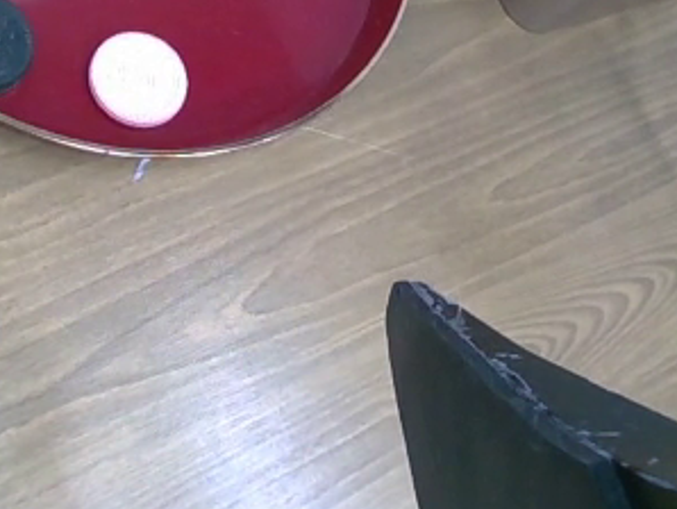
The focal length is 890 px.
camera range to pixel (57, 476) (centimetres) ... 33.5
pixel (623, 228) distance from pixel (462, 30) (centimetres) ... 13.7
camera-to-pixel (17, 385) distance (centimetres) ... 33.6
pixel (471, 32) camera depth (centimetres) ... 49.1
